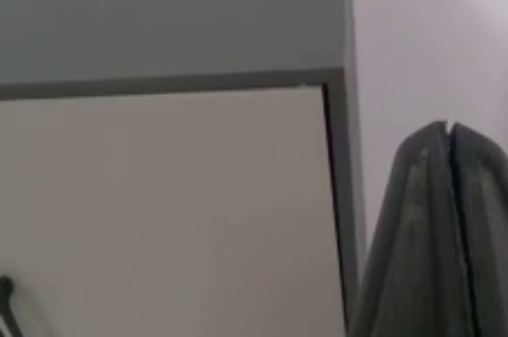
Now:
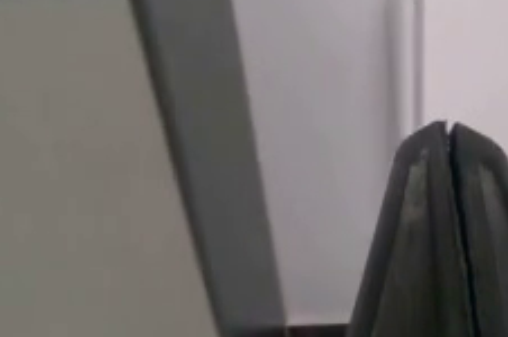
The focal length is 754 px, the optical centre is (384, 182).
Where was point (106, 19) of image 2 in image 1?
[293, 119]
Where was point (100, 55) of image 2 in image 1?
[276, 160]
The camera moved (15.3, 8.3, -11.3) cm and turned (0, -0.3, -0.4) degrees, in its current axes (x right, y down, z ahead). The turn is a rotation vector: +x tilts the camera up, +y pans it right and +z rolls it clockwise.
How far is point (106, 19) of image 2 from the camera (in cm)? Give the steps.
Match in image 1: (293, 119)
Lens distortion: small
Corrected for the turn = (293, 119) rotated by (0, 0.3, 0.4) degrees = (297, 118)
Parallax in x = 297 - 106 = 191 px
Pixels from centre = 297 - 384 = -87 px
Depth = (focal length * move right - pixels from centre * move ahead) / parallax = (754 * 15.3 - (-87) * (-11.3)) / 191 = (11536.2 - 983.1) / 191 = 10553.1 / 191 = 55.3 cm
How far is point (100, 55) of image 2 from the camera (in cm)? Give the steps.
Match in image 1: (276, 160)
Lens distortion: small
Corrected for the turn = (276, 160) rotated by (0, 0.3, 0.4) degrees = (280, 159)
Parallax in x = 280 - 100 = 180 px
Pixels from centre = 280 - 384 = -104 px
Depth = (focal length * move right - pixels from centre * move ahead) / parallax = (754 * 15.3 - (-104) * (-11.3)) / 180 = (11536.2 - 1175.2) / 180 = 10361 / 180 = 57.6 cm
